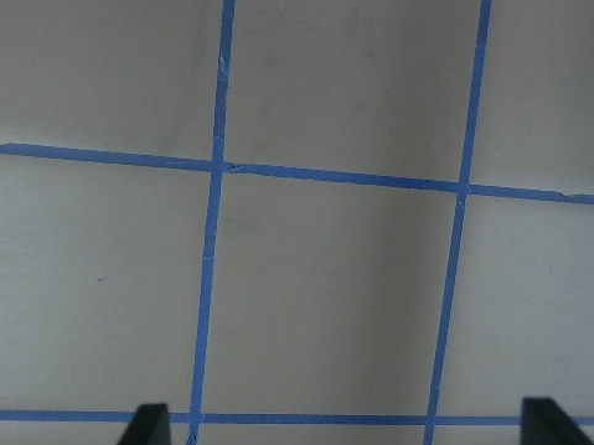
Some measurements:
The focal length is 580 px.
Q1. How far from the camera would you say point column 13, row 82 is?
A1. ~0.474 m

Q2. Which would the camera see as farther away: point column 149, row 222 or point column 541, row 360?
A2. Point column 541, row 360

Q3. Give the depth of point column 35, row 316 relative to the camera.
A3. ~0.507 m

